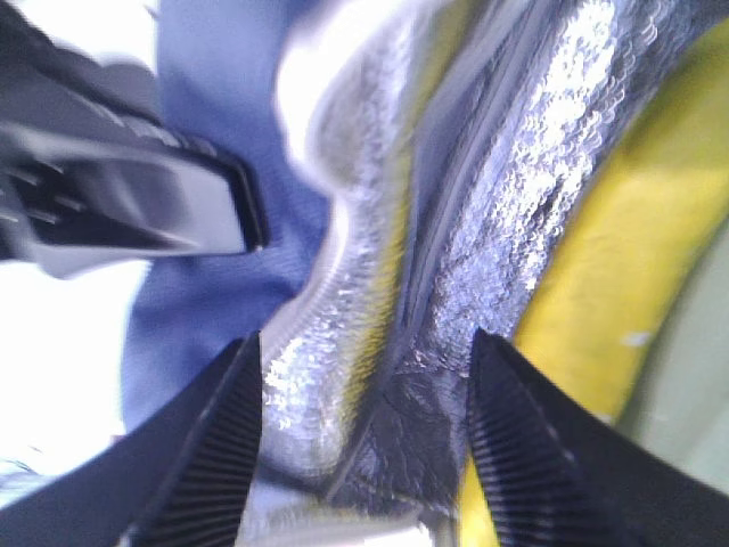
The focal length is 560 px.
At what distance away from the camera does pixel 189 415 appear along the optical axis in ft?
0.279

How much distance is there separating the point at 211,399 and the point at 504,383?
0.049 metres

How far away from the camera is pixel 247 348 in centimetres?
10.8

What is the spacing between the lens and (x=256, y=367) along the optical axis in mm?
113

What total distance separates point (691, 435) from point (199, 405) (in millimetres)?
196

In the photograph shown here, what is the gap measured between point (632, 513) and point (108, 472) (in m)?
0.062

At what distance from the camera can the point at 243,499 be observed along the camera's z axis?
0.346ft

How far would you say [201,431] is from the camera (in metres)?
0.081

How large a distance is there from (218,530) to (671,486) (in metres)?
0.066

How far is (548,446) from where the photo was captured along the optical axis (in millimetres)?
78

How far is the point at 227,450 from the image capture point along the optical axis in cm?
9.3

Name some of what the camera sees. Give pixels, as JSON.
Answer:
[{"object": "yellow banana", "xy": [632, 262]}]

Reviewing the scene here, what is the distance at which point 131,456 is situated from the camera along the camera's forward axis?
0.245 feet

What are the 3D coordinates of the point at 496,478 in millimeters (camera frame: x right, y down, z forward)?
(23, 40, 100)

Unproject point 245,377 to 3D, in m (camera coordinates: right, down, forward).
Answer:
(-0.022, 0.023, 0.103)
